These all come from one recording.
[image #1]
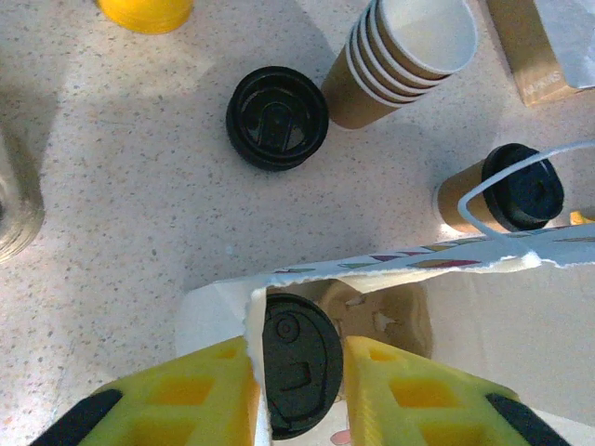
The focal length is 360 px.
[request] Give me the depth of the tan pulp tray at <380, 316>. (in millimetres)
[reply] 328 mm.
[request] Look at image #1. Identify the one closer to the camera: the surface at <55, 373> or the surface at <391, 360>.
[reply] The surface at <391, 360>.
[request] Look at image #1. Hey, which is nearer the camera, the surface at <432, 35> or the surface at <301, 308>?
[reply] The surface at <301, 308>.
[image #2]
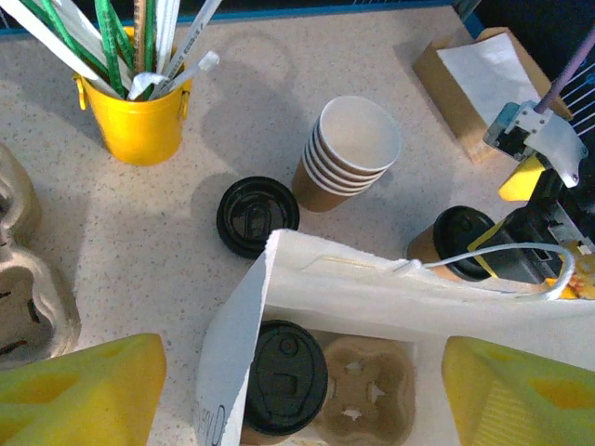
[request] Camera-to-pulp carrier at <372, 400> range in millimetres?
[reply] 390 mm.
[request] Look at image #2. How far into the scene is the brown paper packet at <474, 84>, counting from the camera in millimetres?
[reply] 611 mm.
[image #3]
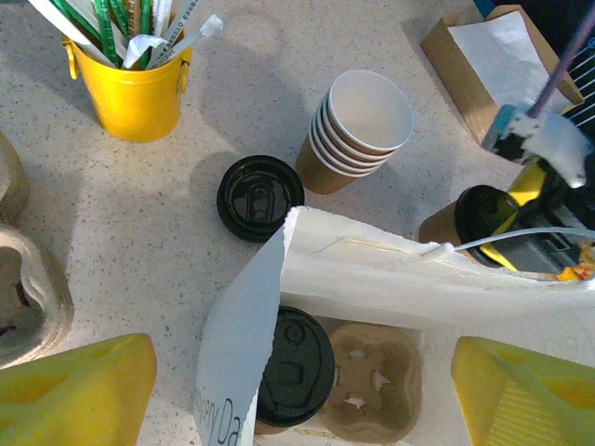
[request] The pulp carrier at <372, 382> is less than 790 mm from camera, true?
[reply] Yes.
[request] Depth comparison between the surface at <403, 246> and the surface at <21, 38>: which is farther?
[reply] The surface at <21, 38>.
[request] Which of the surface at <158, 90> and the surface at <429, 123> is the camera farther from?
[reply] The surface at <429, 123>.
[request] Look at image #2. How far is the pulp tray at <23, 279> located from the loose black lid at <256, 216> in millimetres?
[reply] 224 mm.
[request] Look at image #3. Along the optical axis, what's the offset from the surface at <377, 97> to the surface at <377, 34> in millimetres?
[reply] 218 mm.
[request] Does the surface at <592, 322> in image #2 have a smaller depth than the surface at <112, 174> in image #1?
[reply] Yes.
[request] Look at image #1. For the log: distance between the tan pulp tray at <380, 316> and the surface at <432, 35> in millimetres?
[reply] 237 mm.
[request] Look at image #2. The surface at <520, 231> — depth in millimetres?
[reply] 293 mm.
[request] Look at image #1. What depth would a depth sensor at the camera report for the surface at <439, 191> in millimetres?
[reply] 415 mm.
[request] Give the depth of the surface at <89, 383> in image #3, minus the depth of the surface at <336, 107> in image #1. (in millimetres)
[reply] -287 mm.
